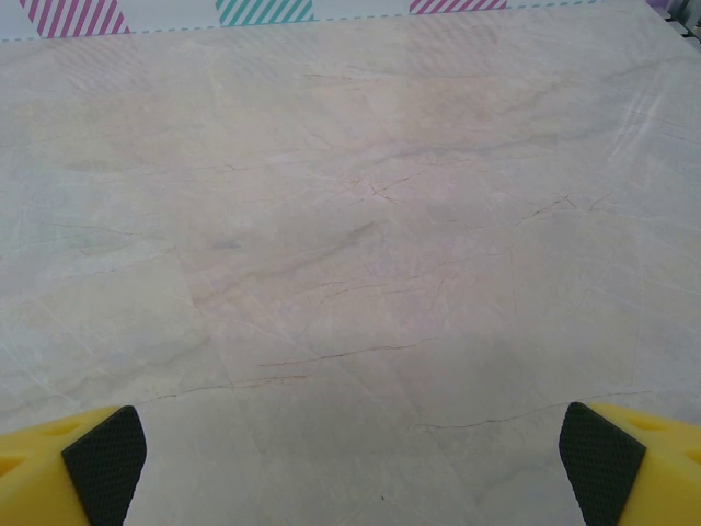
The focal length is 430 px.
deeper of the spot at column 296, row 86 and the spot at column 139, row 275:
spot at column 296, row 86
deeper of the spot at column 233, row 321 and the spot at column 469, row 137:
spot at column 469, row 137
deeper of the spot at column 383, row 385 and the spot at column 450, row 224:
spot at column 450, row 224
